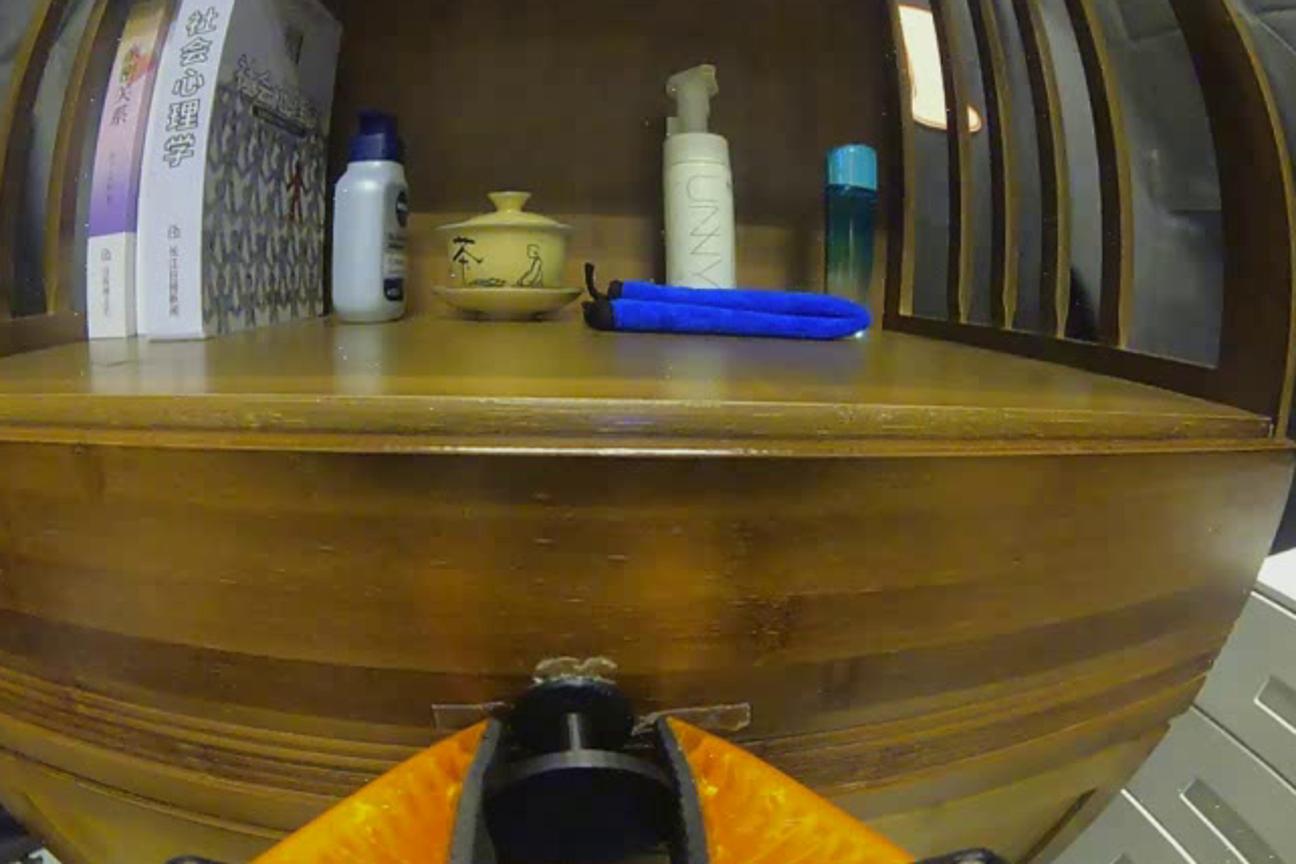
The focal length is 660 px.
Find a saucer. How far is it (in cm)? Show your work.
Pixel: (509, 303)
Edges: (446, 301), (566, 303)
Size in pixels = √((566 - 446)² + (303 - 301)²) = 120 px
Real size ≈ 6.5 cm
Distance = focal length × real size / size in pixels = 660 × 6.5 / 120 = 35.8 cm
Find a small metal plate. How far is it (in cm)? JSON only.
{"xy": [578, 675], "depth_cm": 14.1}
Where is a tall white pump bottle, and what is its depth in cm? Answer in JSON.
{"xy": [697, 194], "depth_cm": 36.6}
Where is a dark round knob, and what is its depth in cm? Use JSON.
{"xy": [576, 790], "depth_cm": 10.9}
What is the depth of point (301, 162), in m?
0.341
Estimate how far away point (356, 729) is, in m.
0.143
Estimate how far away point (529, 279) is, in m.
0.343
